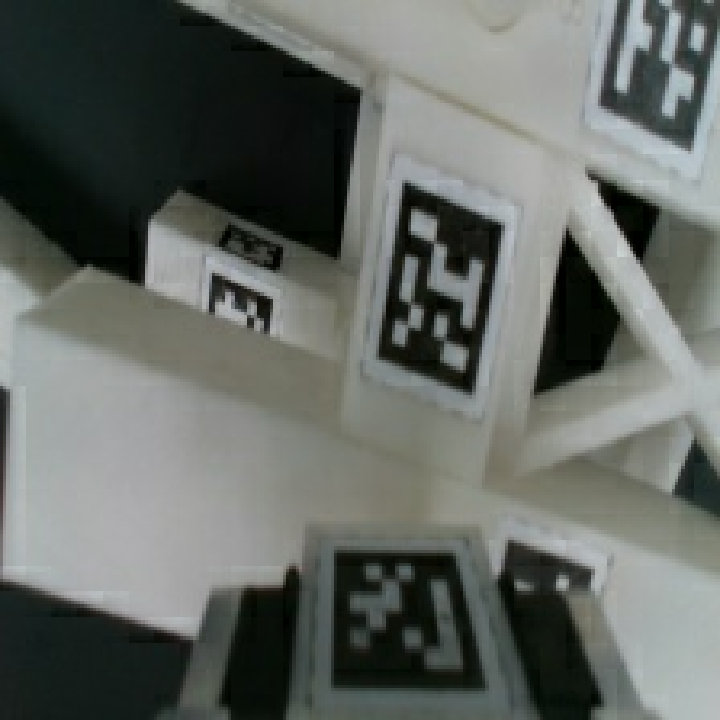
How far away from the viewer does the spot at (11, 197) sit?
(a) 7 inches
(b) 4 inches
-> (a) 7 inches
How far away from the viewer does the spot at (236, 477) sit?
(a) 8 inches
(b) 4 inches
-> (b) 4 inches
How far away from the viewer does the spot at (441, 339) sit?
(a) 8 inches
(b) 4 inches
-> (b) 4 inches
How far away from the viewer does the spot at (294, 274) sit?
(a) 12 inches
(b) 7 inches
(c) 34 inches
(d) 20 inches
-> (b) 7 inches
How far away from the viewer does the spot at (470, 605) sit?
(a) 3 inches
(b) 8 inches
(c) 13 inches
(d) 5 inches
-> (a) 3 inches
